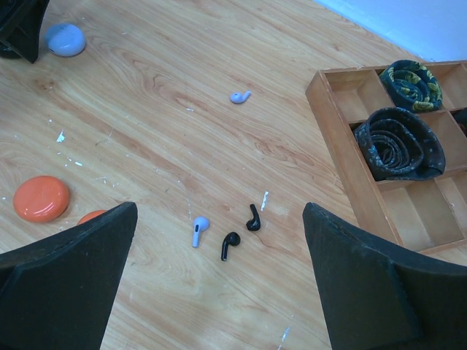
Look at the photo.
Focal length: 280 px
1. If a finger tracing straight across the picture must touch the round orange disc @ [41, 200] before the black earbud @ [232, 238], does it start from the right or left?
left
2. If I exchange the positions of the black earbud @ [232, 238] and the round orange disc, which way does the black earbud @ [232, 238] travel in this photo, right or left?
left
